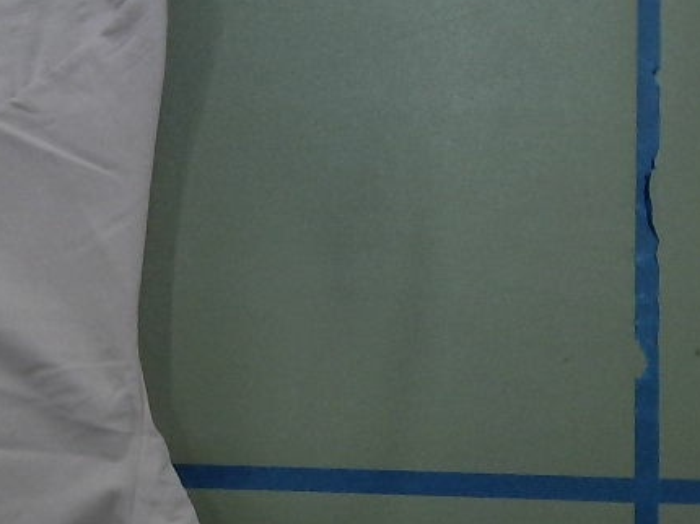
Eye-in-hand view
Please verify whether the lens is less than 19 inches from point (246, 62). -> Yes.
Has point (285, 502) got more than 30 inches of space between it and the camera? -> No.
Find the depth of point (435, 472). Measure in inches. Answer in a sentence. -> Seen from the camera, point (435, 472) lies at a depth of 12.0 inches.
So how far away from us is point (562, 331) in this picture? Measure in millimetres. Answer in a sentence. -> From where the picture was taken, point (562, 331) is about 316 millimetres away.
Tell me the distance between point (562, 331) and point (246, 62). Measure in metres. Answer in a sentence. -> The distance separating point (562, 331) and point (246, 62) is roughly 0.174 metres.
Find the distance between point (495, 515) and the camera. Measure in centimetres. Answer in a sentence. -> The camera sees point (495, 515) at a depth of 30.4 centimetres.
